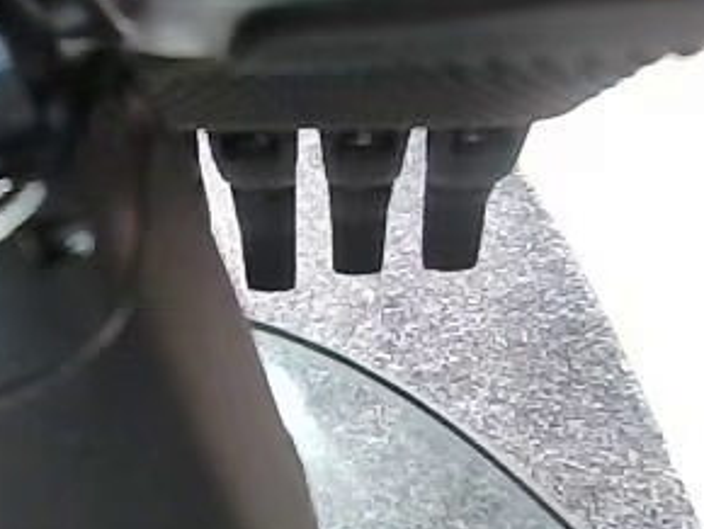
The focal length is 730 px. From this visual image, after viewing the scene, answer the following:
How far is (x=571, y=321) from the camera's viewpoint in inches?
25.51

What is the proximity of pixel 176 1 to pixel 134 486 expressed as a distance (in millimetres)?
36

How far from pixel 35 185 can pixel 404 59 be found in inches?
1.20

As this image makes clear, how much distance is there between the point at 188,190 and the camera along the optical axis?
65 millimetres

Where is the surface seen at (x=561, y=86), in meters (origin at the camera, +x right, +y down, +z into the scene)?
(0.019, -0.016, 0.070)

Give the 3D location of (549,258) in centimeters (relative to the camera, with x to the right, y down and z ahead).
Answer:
(18.0, -0.4, 69.4)

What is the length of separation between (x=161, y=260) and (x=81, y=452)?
0.052 ft

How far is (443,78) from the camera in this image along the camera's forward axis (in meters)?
0.07

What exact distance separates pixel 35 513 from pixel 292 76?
40 mm

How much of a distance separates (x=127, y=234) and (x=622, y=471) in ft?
1.87

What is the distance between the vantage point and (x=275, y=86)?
6.2 centimetres

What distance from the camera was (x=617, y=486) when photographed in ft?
1.79

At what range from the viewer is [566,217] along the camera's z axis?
28.36 inches

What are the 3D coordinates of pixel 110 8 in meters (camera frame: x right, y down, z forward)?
(-0.017, -0.018, 0.052)

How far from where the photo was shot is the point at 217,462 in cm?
6.2

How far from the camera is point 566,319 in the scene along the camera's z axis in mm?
649

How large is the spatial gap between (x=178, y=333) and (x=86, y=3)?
2.5 centimetres

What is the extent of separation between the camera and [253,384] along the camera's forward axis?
2.84 inches
